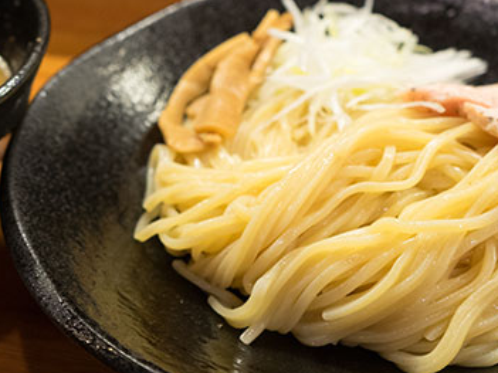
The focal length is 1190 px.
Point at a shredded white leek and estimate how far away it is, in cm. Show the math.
Position in the image: (352, 63)
Opposite edges: (273, 65), (485, 63)
Apparent size = √((485 − 273)² + (65 − 63)²) = 212 px
Actual size ≈ 8.3 cm
Distance from the camera = focal length × actual size ÷ apparent size = 1190 × 8.3 ÷ 212 = 46.6 cm
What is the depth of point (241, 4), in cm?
49.2
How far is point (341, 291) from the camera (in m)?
0.381
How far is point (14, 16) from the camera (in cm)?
44.2
